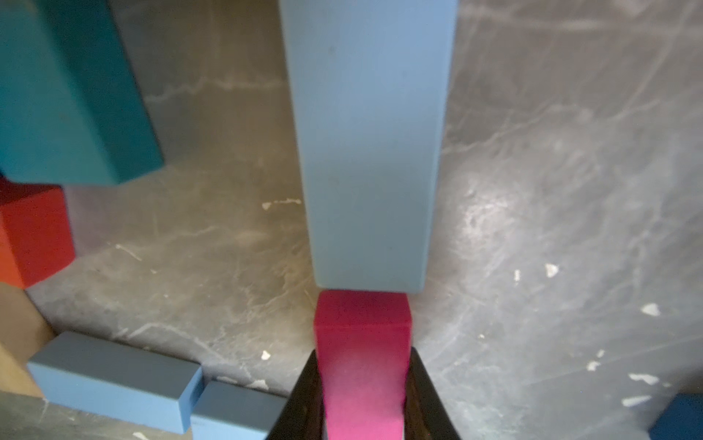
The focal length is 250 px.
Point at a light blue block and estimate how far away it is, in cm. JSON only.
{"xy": [238, 413], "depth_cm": 10.8}
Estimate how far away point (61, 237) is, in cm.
8.0
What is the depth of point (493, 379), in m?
0.099
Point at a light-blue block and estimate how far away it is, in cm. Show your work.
Pixel: (123, 382)
Endpoints: (105, 415), (123, 345)
Size in pixels = sqrt((123 - 105)^2 + (415 - 345)^2) = 72 px
Physical size ≈ 3.0 cm
Depth = focal length * physical size / size in pixels = 250 * 3.0 / 72 = 10.4 cm
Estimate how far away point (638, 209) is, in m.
0.064
